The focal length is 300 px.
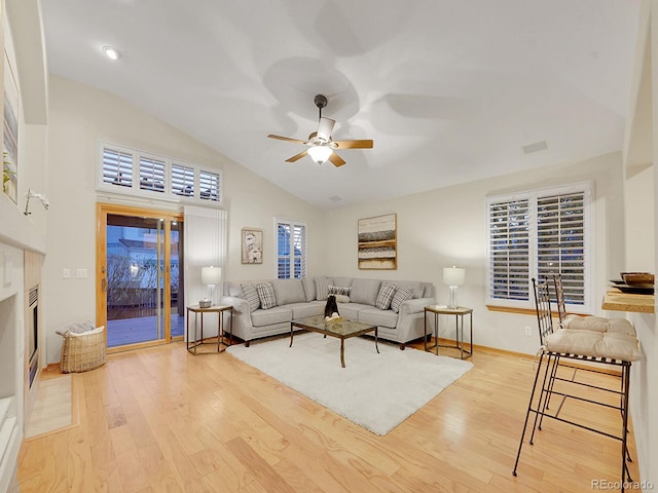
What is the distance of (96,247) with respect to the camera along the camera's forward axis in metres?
4.12

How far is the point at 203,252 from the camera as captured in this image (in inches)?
195

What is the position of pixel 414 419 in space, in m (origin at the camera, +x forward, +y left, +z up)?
(2.49, -0.71, -1.42)

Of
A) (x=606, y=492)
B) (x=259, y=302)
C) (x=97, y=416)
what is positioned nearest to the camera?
(x=606, y=492)

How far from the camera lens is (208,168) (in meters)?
5.20

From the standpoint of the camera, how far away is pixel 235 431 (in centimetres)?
231

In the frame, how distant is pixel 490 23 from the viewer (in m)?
2.25

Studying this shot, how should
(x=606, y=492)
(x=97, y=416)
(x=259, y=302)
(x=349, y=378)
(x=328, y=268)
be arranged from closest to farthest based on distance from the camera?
(x=606, y=492) < (x=97, y=416) < (x=349, y=378) < (x=259, y=302) < (x=328, y=268)

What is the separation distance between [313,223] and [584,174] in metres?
4.65

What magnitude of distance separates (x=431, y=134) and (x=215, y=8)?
8.49 feet

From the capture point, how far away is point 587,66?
2428mm

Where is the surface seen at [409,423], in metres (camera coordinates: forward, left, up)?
(2.43, -0.65, -1.42)

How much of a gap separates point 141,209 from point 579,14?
521cm

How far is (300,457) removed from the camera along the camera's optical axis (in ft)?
6.64

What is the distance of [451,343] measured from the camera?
472cm

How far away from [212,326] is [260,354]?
52.2 inches

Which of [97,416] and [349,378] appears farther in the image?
[349,378]

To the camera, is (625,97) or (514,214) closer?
(625,97)

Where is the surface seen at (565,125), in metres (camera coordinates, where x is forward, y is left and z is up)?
(3.16, -2.47, 1.26)

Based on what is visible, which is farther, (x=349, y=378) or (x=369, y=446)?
(x=349, y=378)

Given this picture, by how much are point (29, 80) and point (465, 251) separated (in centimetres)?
516

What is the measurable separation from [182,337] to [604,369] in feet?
18.6

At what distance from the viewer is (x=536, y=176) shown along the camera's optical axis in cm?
395
